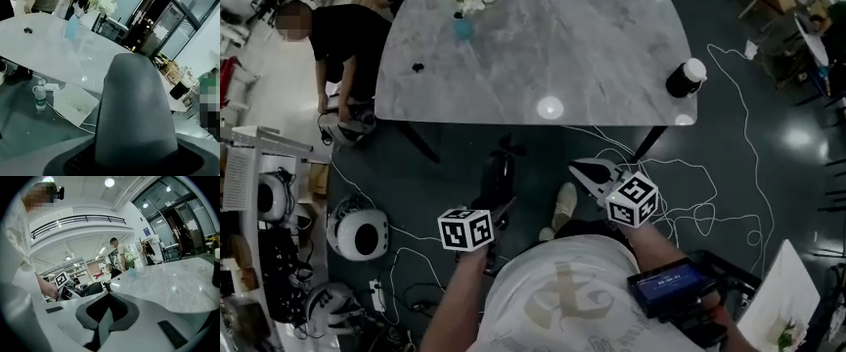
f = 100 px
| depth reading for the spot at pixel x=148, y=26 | 3155 millimeters. |
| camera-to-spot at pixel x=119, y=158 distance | 72 millimeters. |
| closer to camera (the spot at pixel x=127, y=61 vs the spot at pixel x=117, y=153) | The spot at pixel x=117, y=153. |
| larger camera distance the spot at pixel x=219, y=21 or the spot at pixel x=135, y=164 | The spot at pixel x=219, y=21. |
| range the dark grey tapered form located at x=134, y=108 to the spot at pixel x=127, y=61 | 58 millimeters. |
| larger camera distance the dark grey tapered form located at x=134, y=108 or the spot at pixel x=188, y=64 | The spot at pixel x=188, y=64. |
